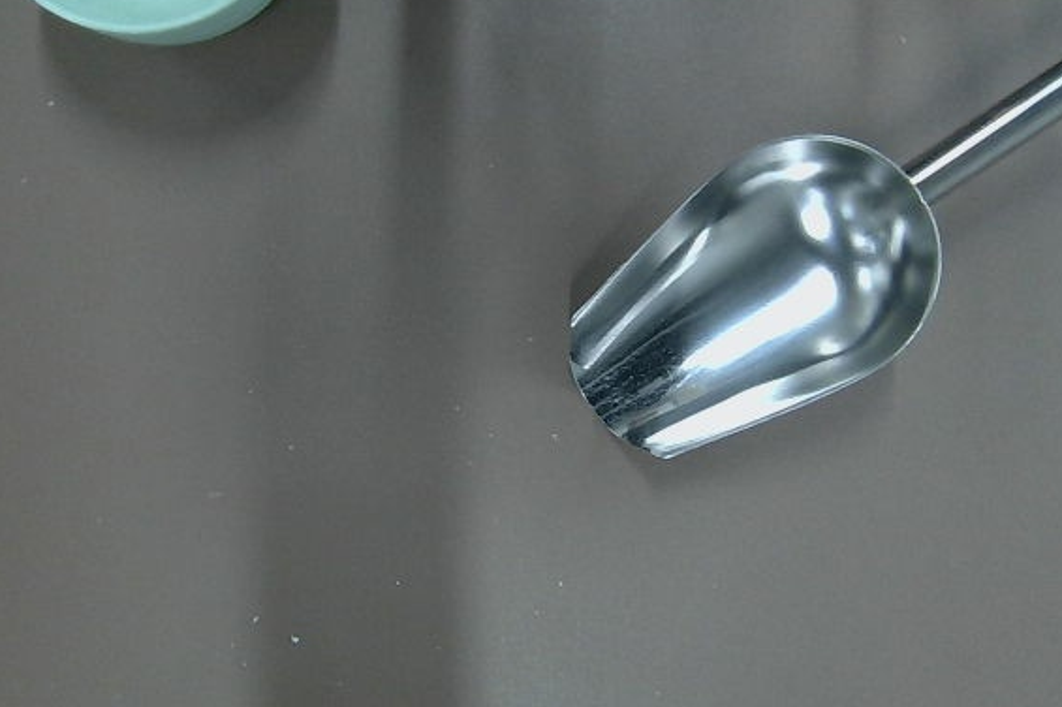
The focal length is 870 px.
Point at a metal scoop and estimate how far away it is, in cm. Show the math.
Position in the image: (792, 275)
Endpoints: (808, 136), (900, 350)
Size in pixels = √((900 - 808)² + (350 - 136)²) = 233 px
True size ≈ 9.0 cm
Distance = focal length × true size / size in pixels = 870 × 9.0 / 233 = 33.6 cm
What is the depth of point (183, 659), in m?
0.380
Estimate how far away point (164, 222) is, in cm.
38.4
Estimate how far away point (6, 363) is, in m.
0.385
